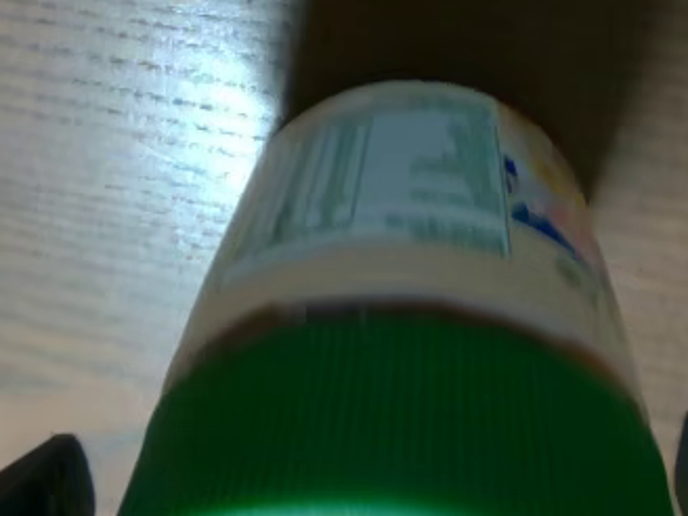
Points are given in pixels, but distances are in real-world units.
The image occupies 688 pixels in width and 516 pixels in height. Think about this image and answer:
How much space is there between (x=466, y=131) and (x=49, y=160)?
0.287ft

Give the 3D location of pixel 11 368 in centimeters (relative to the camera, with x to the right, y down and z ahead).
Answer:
(-8.9, 2.9, 18.7)

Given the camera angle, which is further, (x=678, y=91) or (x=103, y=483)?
(x=103, y=483)

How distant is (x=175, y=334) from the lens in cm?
17.1

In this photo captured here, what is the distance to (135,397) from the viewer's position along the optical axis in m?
0.19

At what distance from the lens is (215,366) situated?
0.265 ft

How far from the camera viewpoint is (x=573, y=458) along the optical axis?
68mm

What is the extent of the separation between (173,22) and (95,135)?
0.03 meters

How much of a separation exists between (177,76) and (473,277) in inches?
2.91

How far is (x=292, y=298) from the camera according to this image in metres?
0.08

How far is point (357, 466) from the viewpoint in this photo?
0.06 meters

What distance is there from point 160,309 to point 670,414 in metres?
0.13

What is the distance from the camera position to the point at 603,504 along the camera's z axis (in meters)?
0.07

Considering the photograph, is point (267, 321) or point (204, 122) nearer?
point (267, 321)

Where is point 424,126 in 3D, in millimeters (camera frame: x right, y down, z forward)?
(13, -21, 106)

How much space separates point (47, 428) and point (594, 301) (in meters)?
0.17

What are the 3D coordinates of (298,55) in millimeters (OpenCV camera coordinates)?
(-8, -36, 121)

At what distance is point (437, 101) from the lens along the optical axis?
0.11m

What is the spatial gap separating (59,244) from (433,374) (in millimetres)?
114

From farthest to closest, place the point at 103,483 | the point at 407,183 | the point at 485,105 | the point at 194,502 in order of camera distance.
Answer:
the point at 103,483
the point at 485,105
the point at 407,183
the point at 194,502

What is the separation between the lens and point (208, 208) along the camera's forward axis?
0.14 metres

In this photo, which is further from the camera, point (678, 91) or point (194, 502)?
point (678, 91)

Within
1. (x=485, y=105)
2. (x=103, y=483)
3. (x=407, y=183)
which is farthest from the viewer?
(x=103, y=483)
